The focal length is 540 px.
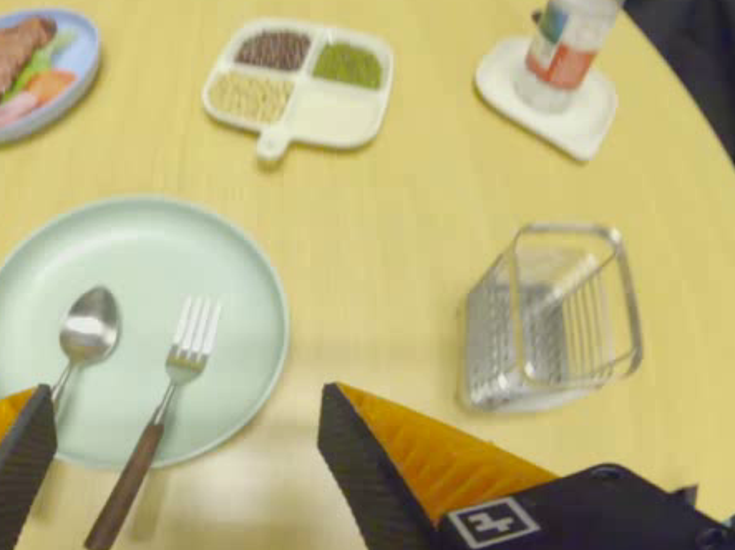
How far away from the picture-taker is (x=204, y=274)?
341 millimetres

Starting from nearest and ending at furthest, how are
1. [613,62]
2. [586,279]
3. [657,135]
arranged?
[586,279] < [657,135] < [613,62]

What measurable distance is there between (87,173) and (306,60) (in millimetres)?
236

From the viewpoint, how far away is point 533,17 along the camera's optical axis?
0.577m

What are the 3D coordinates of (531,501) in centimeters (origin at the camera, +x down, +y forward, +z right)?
(5.1, 9.0, 3.5)

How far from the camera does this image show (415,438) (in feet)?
0.425

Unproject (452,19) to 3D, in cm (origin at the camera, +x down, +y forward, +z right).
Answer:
(-32.5, 55.0, 11.6)

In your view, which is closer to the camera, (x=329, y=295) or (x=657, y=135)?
(x=329, y=295)

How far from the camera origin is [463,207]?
1.354ft

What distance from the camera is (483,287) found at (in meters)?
0.329

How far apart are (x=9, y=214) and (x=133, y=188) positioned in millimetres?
104

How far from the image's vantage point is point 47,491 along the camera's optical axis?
0.840 ft

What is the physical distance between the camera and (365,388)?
328mm

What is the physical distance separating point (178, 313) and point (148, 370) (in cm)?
4.7

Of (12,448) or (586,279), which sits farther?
(586,279)

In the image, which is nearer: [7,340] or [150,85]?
[7,340]

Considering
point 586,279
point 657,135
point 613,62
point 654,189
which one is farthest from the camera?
point 613,62

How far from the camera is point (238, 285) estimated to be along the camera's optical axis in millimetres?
340

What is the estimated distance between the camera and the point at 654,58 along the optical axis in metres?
0.565

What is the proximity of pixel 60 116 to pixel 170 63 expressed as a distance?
0.417 feet

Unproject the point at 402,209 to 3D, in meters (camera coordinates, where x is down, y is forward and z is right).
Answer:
(-0.055, 0.403, 0.027)

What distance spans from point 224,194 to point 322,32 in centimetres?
24.5

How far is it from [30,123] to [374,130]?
0.952ft
